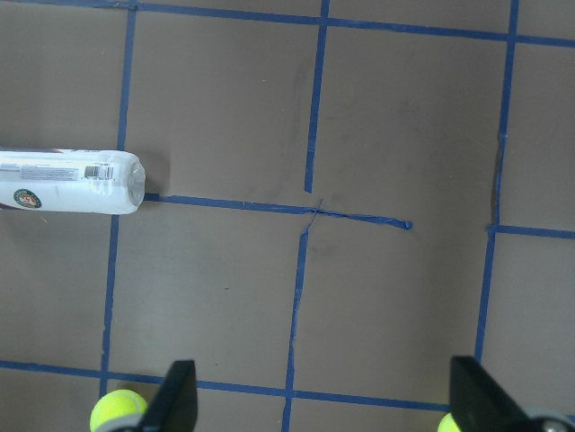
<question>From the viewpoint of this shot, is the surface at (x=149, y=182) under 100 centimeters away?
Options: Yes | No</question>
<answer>Yes</answer>
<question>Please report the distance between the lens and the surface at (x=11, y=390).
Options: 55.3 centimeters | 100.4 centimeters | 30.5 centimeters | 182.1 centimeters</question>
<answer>55.3 centimeters</answer>
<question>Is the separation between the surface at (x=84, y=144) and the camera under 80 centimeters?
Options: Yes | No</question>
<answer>Yes</answer>
